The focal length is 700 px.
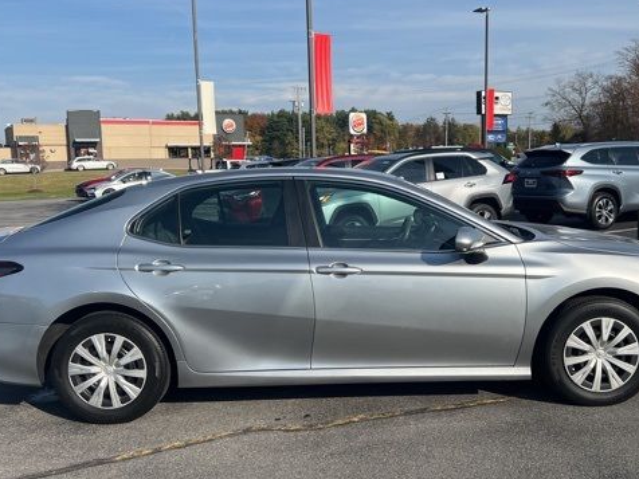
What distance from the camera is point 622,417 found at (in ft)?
13.9

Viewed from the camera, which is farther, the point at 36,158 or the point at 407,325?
the point at 36,158

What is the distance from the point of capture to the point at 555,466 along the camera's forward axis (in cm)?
364

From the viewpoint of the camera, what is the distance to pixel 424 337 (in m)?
4.30

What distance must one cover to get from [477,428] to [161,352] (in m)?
1.98

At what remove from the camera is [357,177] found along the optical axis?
4.60 meters

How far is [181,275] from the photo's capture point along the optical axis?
428 cm

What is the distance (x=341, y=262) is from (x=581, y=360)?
1644 millimetres

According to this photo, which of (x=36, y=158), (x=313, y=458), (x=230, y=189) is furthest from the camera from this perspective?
(x=36, y=158)

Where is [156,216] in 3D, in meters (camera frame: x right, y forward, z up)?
(-1.04, 4.50, 0.15)

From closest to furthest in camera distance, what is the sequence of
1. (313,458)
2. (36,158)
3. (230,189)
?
(313,458) → (230,189) → (36,158)

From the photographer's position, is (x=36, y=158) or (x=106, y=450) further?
(x=36, y=158)

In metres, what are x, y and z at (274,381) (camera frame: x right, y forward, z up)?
(-0.28, 4.36, -0.89)

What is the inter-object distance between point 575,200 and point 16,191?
34.3 m

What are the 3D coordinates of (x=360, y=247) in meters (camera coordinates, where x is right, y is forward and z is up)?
(0.26, 4.37, -0.05)

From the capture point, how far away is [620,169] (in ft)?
43.6

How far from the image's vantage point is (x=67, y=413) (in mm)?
4623

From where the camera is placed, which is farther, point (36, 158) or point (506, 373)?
point (36, 158)

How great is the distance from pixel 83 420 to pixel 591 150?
37.7 feet

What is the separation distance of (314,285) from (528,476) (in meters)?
1.62

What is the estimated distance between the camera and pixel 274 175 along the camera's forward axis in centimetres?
457

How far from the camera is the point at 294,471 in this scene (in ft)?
12.2

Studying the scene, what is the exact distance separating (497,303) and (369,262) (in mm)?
837
